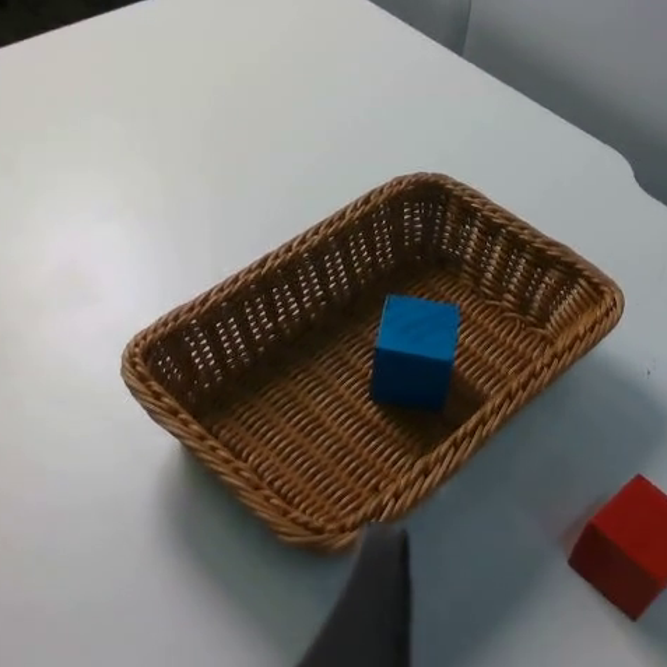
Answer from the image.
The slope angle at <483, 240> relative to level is 79 deg.
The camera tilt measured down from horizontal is 48 deg.
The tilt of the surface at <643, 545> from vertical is 89 deg.
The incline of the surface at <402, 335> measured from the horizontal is 1 deg.
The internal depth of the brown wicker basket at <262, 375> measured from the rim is 2.4 in.
